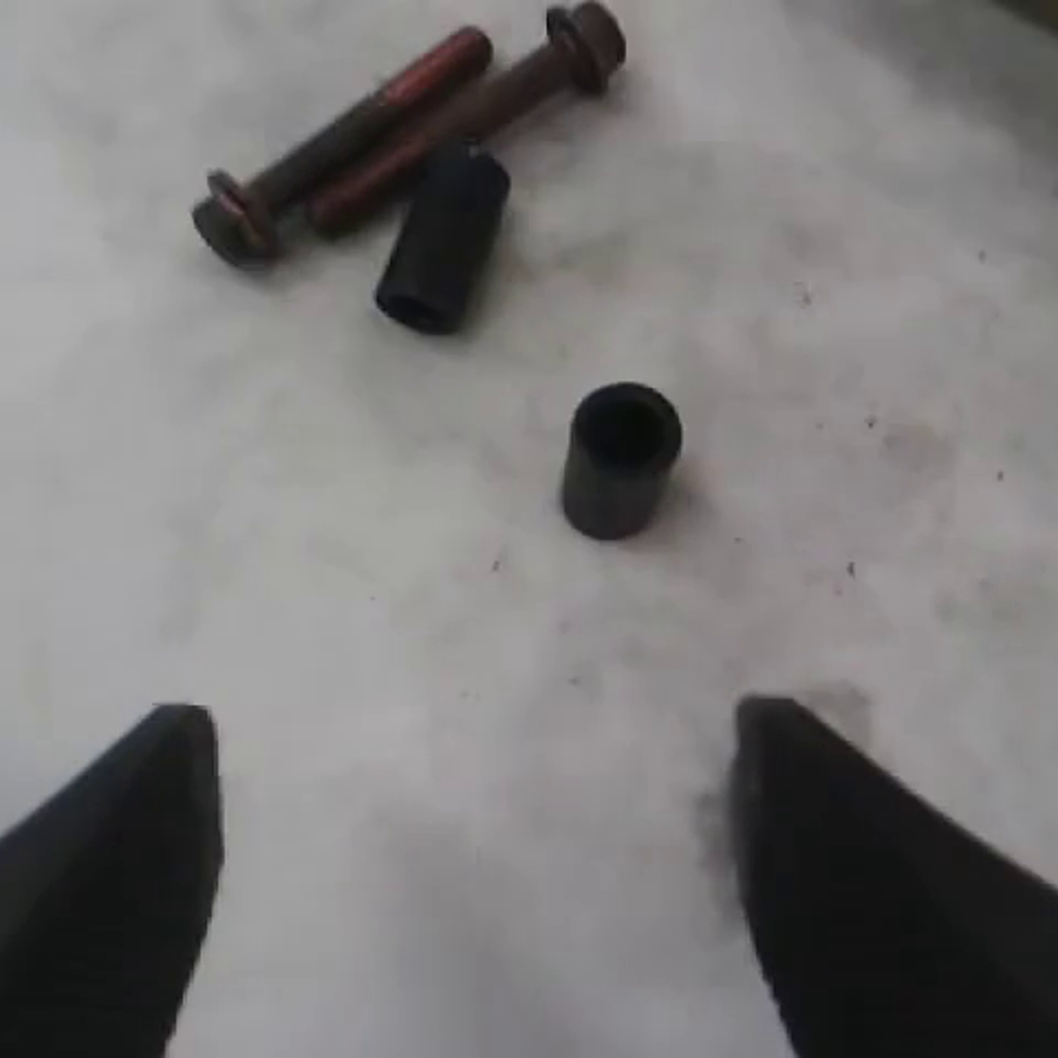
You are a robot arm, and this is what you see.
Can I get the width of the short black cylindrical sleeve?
2 centimetres

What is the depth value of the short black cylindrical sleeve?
19 centimetres

